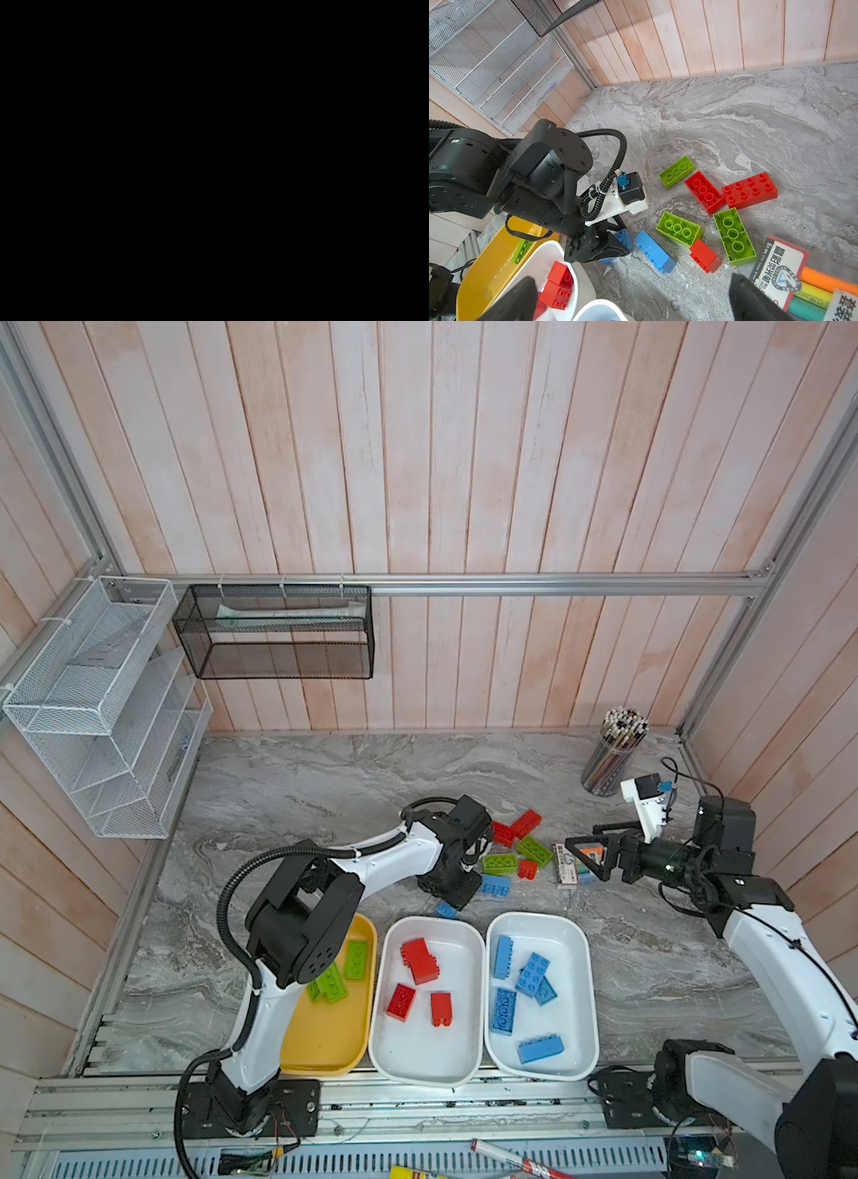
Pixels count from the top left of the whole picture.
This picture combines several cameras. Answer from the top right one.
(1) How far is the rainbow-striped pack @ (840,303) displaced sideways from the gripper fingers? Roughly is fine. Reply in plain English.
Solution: Measured sideways from the fingers, the position of the rainbow-striped pack @ (840,303) is 0.20 metres right.
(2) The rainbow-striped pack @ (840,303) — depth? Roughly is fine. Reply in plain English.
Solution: The camera depth at the rainbow-striped pack @ (840,303) is 0.19 metres.
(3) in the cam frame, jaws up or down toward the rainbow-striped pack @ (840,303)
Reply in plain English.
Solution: In my own camera frame, to point at the rainbow-striped pack @ (840,303) I have to go down.
